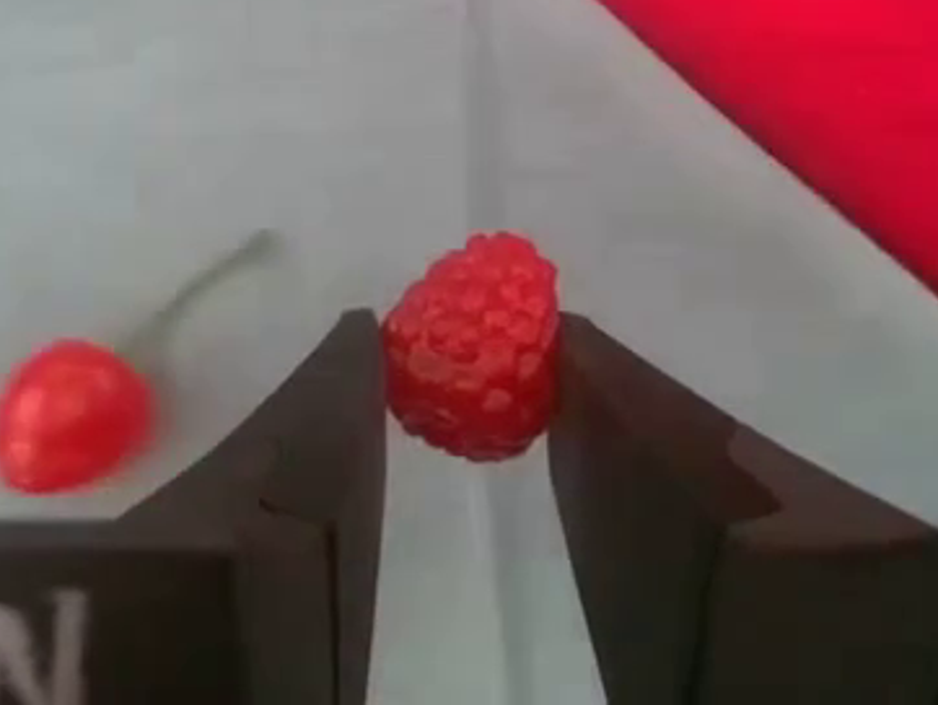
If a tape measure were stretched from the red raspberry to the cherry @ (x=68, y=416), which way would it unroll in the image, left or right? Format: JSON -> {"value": "left"}
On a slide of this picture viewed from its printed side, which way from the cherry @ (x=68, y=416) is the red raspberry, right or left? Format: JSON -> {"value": "right"}
